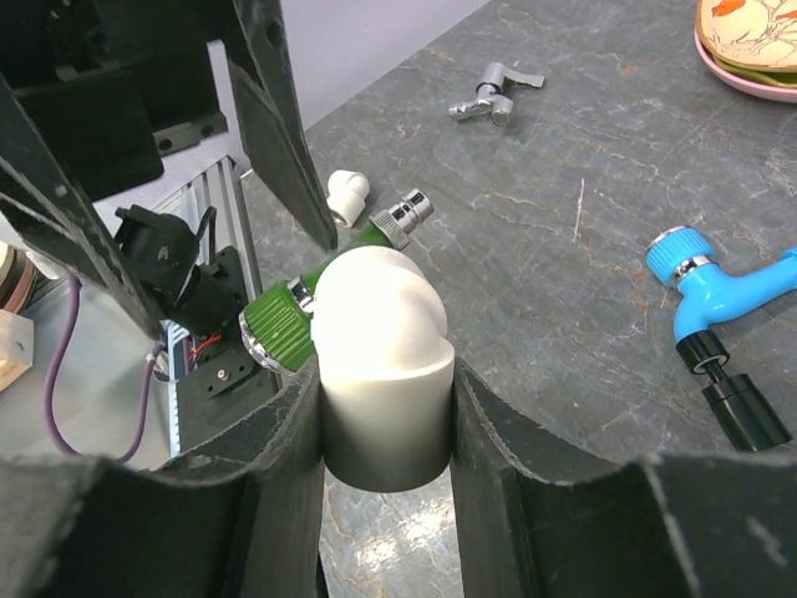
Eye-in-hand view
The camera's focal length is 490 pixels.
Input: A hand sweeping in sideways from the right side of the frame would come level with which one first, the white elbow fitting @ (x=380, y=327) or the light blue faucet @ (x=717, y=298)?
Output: the light blue faucet
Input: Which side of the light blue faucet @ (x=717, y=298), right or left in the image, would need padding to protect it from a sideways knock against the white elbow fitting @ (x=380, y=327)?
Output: left
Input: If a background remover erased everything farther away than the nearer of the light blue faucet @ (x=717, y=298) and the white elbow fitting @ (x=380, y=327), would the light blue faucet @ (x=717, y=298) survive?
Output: no
